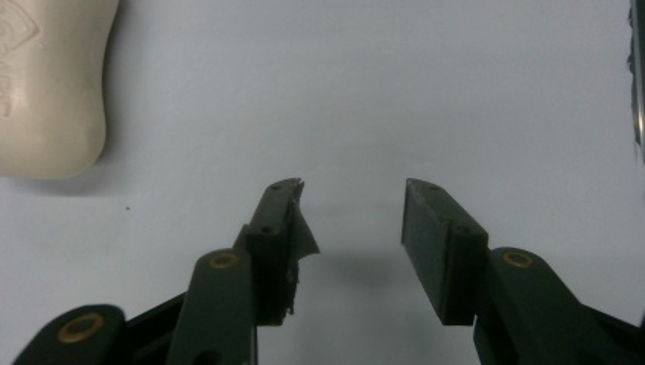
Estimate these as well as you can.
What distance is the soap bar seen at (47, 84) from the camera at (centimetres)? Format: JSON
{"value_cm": 11.6}
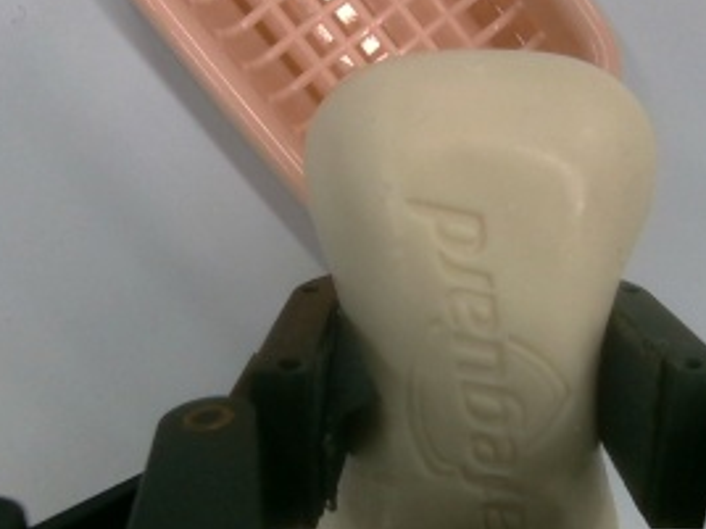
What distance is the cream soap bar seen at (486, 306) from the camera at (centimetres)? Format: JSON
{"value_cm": 7.7}
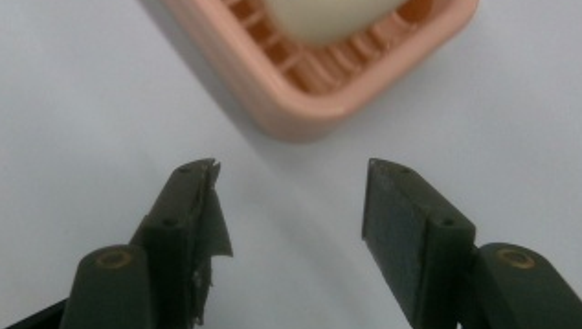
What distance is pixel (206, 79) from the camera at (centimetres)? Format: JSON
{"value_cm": 14.5}
